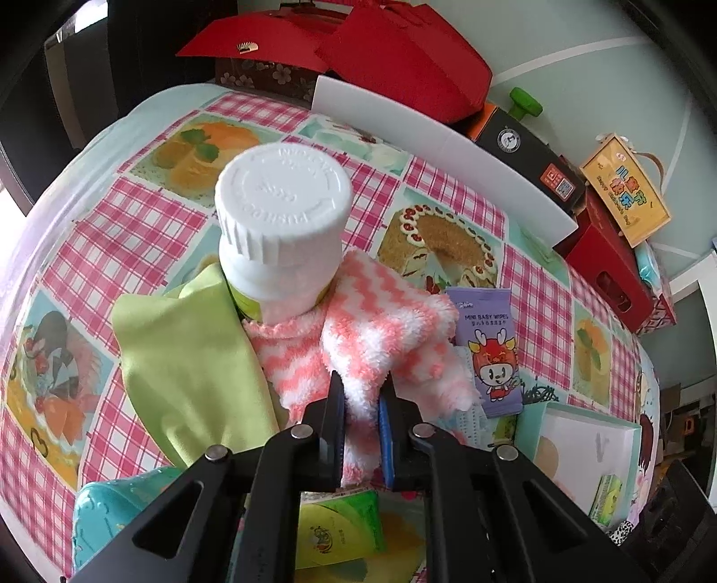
Note to self: check how much farther the surface at (231, 361) is from the camera than the surface at (249, 257).

5.3 cm

What is the distance between the camera and the surface at (589, 255)?

33.0 cm

Say how much deeper the surface at (387, 182) sits than the surface at (227, 469).

17.5 cm

So how far is the surface at (249, 257) from the surface at (589, 255)?

49.4 cm

Ranking the surface at (451, 452) and the surface at (351, 411) by distance from the camera, which comes out farther?

the surface at (351, 411)

Tell me the distance between the surface at (351, 411) and the surface at (387, 182).

20.9 cm

what's the real distance the surface at (227, 469) to the surface at (451, 452)

6.2 cm

